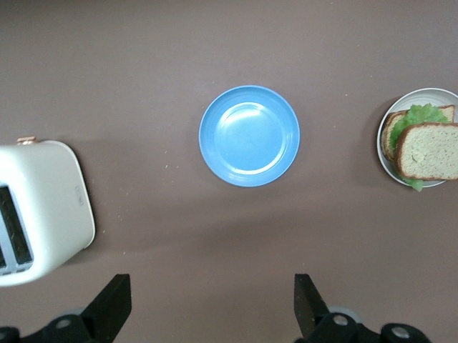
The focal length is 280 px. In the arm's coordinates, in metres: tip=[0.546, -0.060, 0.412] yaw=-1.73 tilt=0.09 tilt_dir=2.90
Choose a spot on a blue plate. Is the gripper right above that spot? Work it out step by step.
Blue plate: at (248, 133)
Where the gripper would land: (227, 170)
Gap right in the picture ≈ 0.044 m
Gap up in the picture ≈ 0.072 m
Picture right, in the arm's axes = (cos(yaw), sin(yaw)) = (cos(-1.73), sin(-1.73)) = (-0.159, -0.987)
Picture up, in the arm's axes = (-sin(yaw), cos(yaw)) = (0.987, -0.159)
Move = gap right * picture right + gap up * picture up = 0.044 * (-0.159, -0.987) + 0.072 * (0.987, -0.159) = (0.064, -0.055) m
Goal = tip + move = (0.546, -0.060) + (0.064, -0.055) = (0.610, -0.115) m
Distance to move = sqrt(0.064^2 + (-0.055)^2) = 0.084 m
Lined up (within 0.02 m)? 0.084 >= 0.02, so no
